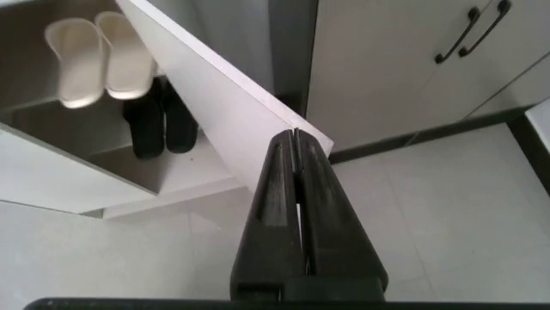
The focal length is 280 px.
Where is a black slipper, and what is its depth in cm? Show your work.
Position in the image: (142, 111)
Edges: (127, 121), (162, 118)
Size in pixels = √((162 - 127)² + (121 - 118)²) = 35 px
Real size ≈ 8.7 cm
Depth = focal length · real size / size in pixels = 280 · 8.7 / 35 = 69.6 cm
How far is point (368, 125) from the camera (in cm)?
79.3
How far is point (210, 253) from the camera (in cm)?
103.9
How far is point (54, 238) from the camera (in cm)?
107.4
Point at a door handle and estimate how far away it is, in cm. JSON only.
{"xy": [465, 52], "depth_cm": 54.9}
